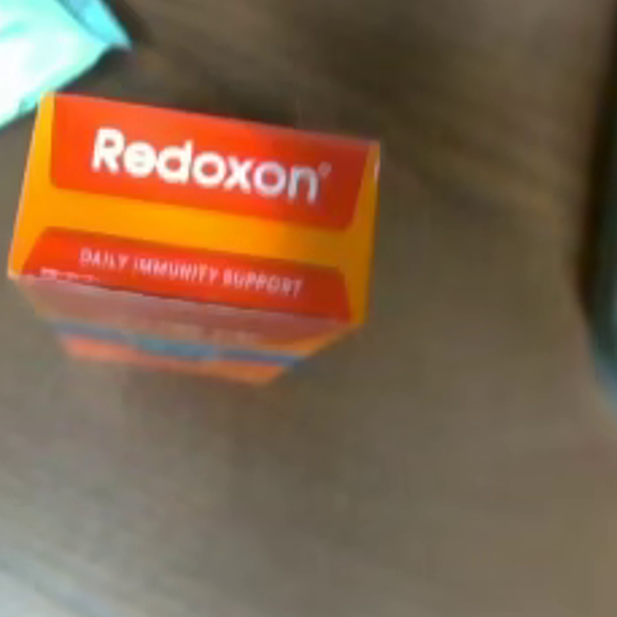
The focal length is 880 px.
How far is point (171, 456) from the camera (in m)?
0.297
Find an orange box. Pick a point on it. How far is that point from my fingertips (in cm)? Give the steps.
Where the fingertips would meet: pixel (205, 580), depth ≈ 9.5 cm
Orange box: pixel (192, 243), depth ≈ 16.6 cm
Forward = object depth − fingertip depth = 16.6 − 9.5 = 7.1 cm
Right of the fingertips ≈ -0.3 cm
Down from the fingertips ≈ -3.9 cm
Total distance = √(forward² + right² + down²) = √(7.1² + (-0.3)² + (-3.9)²) = 8.1 cm
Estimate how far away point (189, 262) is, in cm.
16.6
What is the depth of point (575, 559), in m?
0.299
